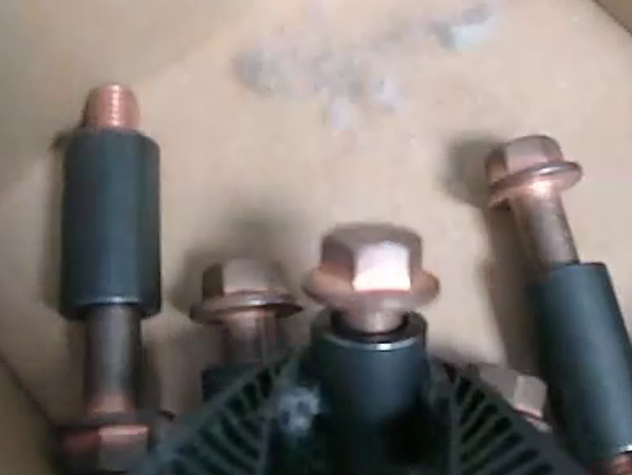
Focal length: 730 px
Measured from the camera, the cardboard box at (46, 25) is 13.3 cm away.
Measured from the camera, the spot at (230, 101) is 16.5 cm away.
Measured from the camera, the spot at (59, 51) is 14.0 cm away.
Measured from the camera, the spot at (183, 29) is 16.0 cm away.
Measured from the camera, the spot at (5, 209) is 16.1 cm away.
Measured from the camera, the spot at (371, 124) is 16.3 cm away.
